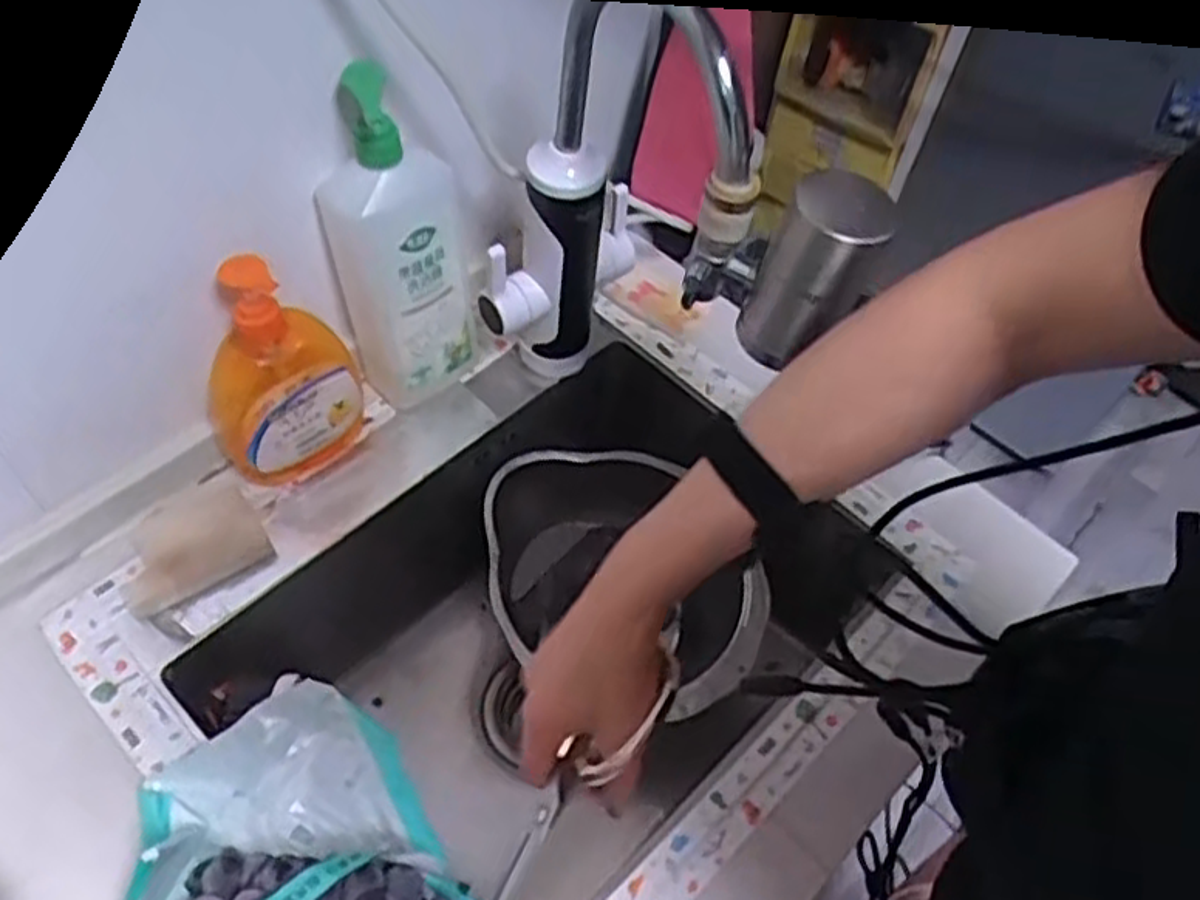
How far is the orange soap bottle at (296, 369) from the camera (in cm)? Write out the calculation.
Opposite edges: (263, 259), (263, 486)
Real size ≈ 16.1 cm
Size in the image = 486 - 259 = 227 px
Focal length ≈ 970 px
Depth = focal length × real size / size in the image = 970 × 16.1 / 227 = 68.8 cm
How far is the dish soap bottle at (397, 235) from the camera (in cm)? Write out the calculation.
Opposite edges: (347, 65), (443, 389)
Real size ≈ 24.2 cm
Size in the image = √((443 - 347)² + (389 - 65)²) = 338 px
Depth = focal length × real size / size in the image = 970 × 24.2 / 338 = 69.4 cm
